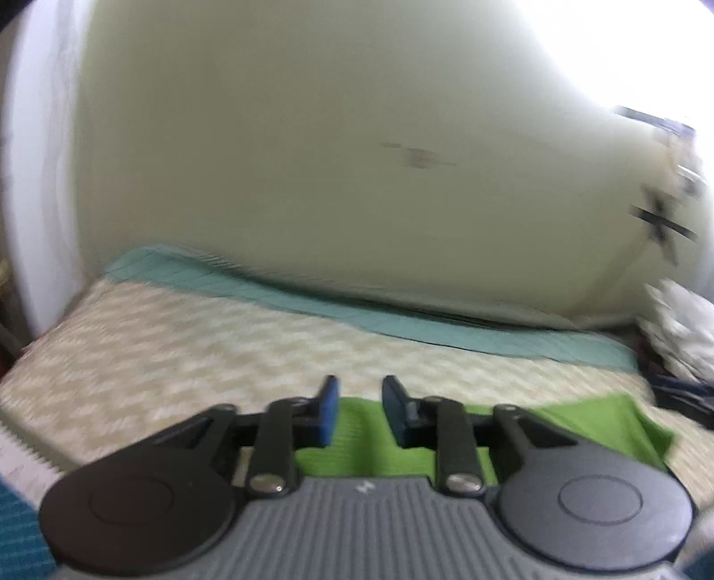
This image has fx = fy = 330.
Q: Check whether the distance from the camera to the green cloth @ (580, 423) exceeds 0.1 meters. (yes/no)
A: yes
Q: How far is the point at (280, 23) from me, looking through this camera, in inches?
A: Estimated at 12.0 inches.
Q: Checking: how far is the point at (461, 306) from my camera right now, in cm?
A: Around 46.2 centimeters.
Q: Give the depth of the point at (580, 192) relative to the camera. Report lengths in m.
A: It's about 0.415 meters away.
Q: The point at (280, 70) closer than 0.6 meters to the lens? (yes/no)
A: yes
